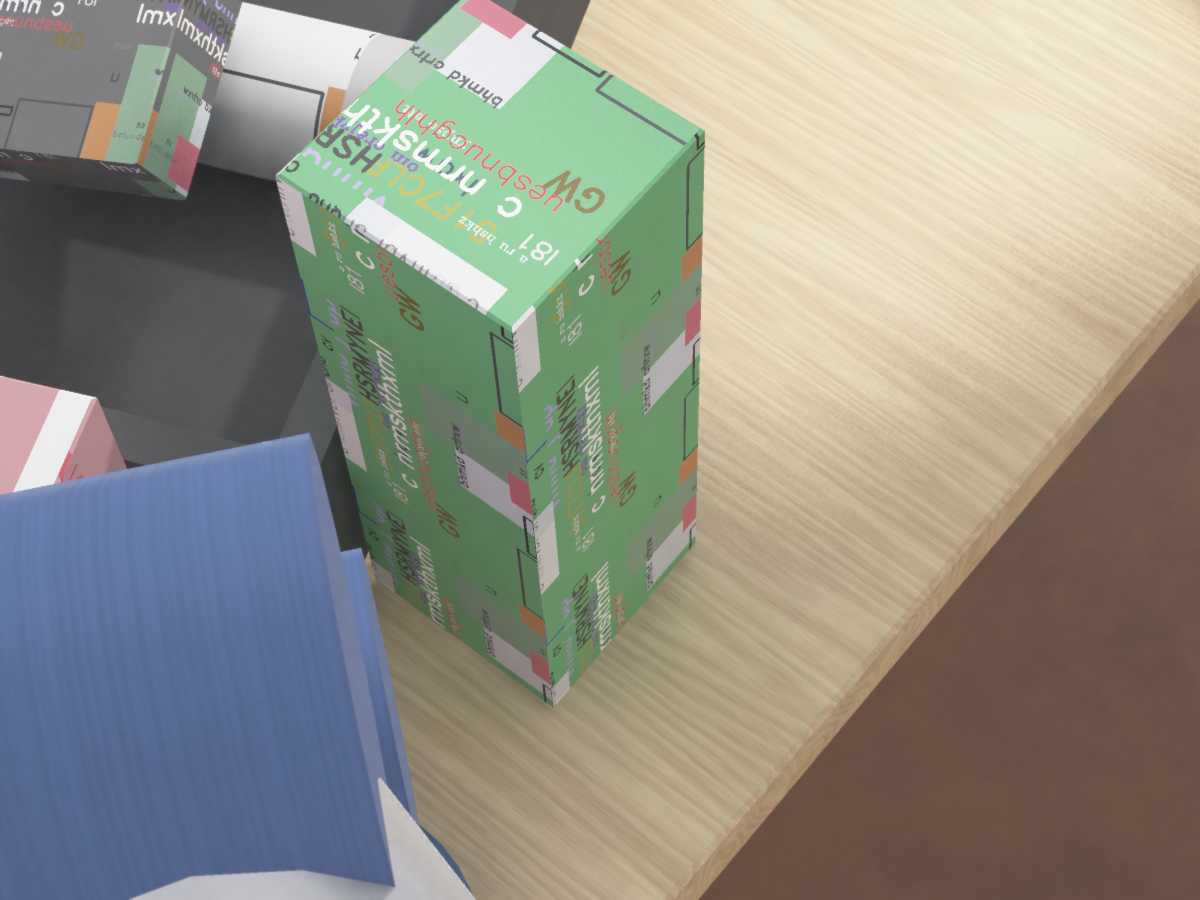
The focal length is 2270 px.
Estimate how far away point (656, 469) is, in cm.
61.3
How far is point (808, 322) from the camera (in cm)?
72.1
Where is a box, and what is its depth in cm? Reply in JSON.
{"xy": [510, 335], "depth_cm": 48.5}
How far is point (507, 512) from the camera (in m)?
0.564
